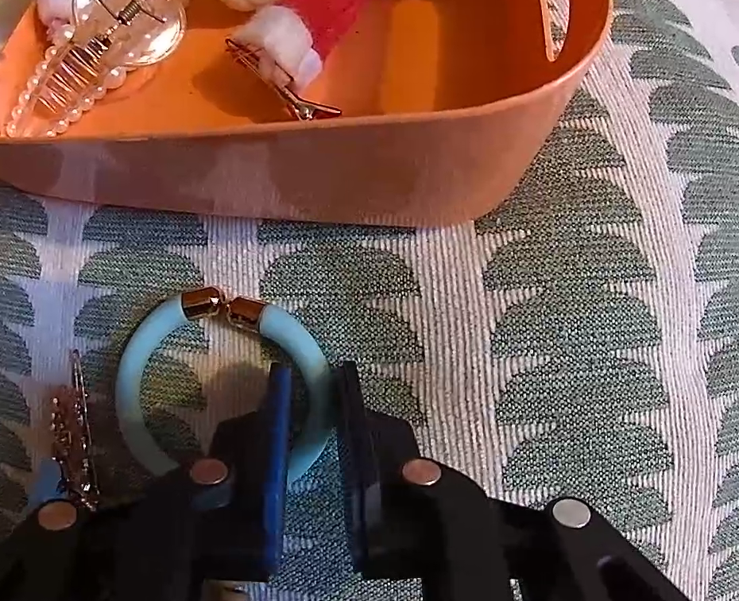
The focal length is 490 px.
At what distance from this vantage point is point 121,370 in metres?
0.129

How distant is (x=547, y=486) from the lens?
0.112 m

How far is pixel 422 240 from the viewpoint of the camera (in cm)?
13.1

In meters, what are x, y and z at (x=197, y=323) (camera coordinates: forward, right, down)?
(0.137, -0.050, 0.007)

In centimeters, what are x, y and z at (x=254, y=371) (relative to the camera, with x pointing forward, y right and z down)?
(13.3, -3.1, 2.0)

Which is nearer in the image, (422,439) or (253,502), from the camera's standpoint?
(253,502)

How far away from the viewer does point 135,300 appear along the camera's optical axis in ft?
0.457

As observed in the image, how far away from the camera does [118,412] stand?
126mm

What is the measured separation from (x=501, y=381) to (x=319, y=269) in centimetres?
5.7

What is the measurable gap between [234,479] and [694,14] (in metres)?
0.222

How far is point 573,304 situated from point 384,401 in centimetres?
5.4

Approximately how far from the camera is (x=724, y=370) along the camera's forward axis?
11.5 cm

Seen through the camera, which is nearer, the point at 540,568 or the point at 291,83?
the point at 540,568

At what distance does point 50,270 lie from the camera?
140mm

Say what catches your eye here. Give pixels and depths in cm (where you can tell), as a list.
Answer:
- orange basket (301, 175): 9.2 cm
- Santa hat clip (319, 16): 12.9 cm
- light blue bangle (158, 358)

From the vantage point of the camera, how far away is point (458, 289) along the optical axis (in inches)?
4.90

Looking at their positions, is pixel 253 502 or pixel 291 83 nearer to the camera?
pixel 253 502

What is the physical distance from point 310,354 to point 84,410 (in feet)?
0.241
